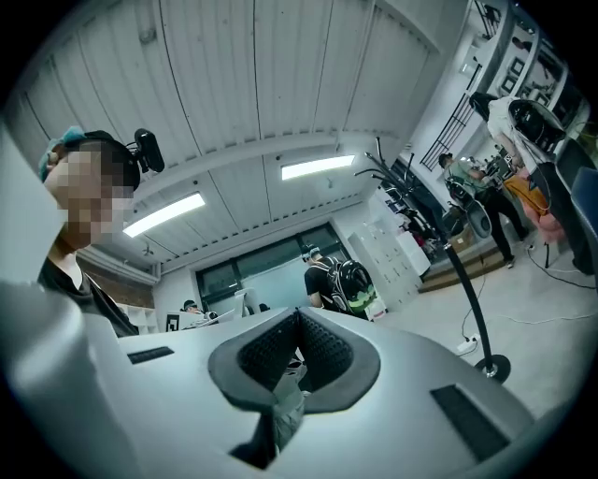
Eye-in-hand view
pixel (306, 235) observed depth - 3.71 meters.
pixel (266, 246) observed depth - 3.47 meters.
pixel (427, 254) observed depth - 2.92 meters.
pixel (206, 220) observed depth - 2.19 meters.
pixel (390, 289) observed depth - 2.37 meters.
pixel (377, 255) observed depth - 2.62 meters.
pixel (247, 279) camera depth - 3.11 meters.
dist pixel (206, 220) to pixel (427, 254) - 5.06 meters.
